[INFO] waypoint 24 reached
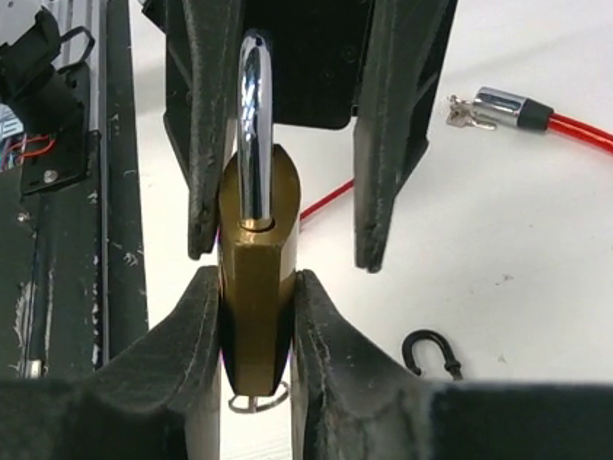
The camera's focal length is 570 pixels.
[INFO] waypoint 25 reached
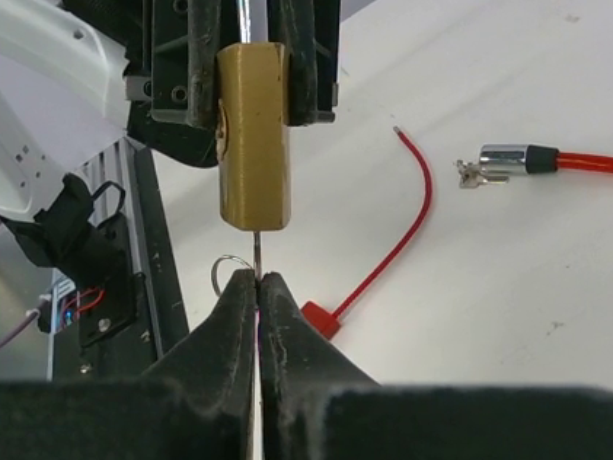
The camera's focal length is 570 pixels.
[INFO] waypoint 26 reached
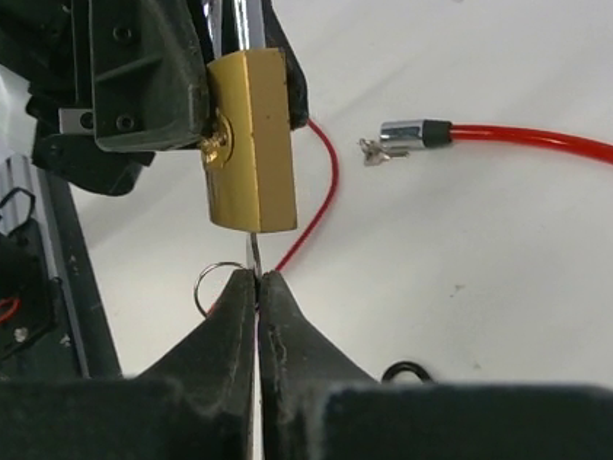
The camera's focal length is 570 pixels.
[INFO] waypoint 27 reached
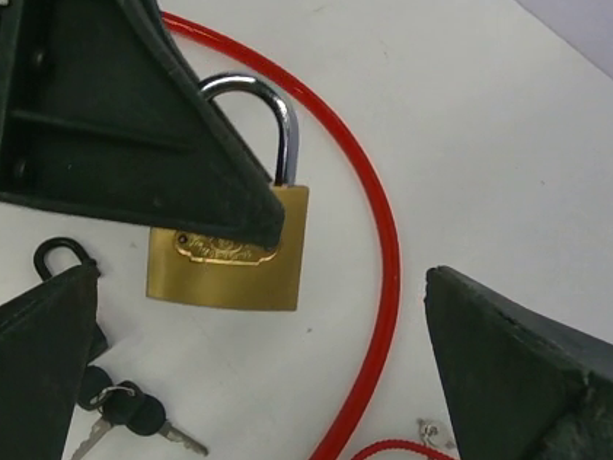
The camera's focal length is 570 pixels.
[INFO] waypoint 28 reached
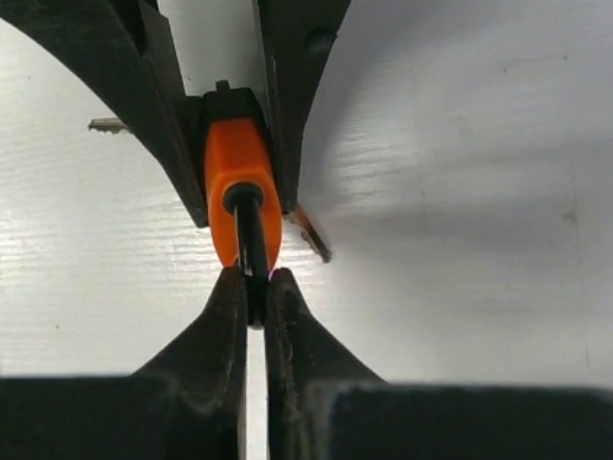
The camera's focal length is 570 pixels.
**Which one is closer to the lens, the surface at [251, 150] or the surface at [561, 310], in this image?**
the surface at [251, 150]

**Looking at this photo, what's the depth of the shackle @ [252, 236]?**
approx. 14.5 centimeters

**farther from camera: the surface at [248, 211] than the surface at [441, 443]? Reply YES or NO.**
YES

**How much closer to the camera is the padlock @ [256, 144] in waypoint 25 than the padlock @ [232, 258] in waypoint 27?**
5.2 centimeters

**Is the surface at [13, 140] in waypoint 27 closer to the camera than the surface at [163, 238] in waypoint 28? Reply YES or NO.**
YES

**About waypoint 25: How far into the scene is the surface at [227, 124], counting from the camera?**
approx. 12.1 centimeters

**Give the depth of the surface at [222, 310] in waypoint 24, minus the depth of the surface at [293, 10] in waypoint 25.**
-2.8 centimeters

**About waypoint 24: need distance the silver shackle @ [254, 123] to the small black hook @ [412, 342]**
approx. 31.5 centimeters

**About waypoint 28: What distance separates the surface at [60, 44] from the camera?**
approx. 11.5 centimeters

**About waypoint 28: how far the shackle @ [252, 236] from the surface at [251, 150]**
approx. 2.9 centimeters

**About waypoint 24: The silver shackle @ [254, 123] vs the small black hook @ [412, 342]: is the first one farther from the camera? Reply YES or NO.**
NO

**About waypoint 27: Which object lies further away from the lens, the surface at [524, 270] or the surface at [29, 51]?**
the surface at [524, 270]

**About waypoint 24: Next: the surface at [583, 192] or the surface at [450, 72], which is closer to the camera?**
the surface at [583, 192]

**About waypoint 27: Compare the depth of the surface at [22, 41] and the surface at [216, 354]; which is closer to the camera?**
the surface at [22, 41]

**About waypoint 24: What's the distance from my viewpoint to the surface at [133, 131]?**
approx. 58.8 centimeters

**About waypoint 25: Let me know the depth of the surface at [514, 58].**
approx. 59.8 centimeters

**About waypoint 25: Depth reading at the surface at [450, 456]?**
approx. 3.3 centimeters

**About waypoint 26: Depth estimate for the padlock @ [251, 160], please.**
approx. 11.9 centimeters

